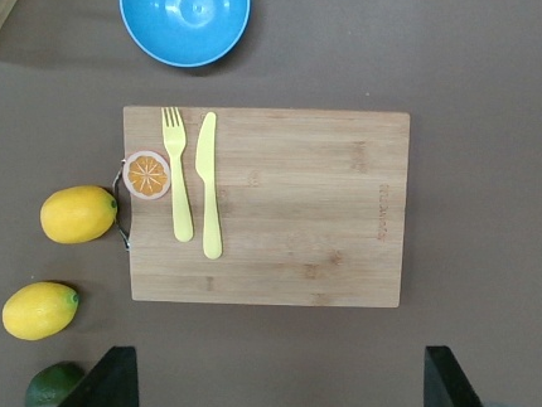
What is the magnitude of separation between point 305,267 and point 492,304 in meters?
0.239

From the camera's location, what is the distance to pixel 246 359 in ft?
2.102

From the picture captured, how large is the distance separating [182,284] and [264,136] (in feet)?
0.680

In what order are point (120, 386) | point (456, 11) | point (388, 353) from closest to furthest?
point (120, 386) < point (456, 11) < point (388, 353)

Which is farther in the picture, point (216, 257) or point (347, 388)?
point (347, 388)

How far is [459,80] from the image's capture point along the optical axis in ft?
1.765

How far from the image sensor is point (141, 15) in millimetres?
519

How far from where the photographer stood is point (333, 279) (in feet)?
1.942

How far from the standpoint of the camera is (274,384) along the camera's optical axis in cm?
64.6

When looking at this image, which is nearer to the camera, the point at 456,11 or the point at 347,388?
the point at 456,11

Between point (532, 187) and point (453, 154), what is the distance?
105 millimetres

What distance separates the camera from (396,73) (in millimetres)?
543

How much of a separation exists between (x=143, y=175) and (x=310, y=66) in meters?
0.232

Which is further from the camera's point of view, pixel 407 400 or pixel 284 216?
pixel 407 400

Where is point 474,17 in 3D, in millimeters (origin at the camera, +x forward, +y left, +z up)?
(521, -229, 210)

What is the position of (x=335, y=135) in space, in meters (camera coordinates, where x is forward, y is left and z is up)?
(0.551, -0.074, 0.078)

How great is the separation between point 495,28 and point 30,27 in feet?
1.738

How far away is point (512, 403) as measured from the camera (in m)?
0.624

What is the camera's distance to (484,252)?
58.2 cm

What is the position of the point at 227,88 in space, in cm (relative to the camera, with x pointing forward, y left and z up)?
(56.3, 5.0, 13.3)

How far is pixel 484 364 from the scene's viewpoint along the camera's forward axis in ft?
2.018

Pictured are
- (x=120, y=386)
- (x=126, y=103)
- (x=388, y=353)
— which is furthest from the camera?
(x=388, y=353)

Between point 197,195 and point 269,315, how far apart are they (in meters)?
0.177
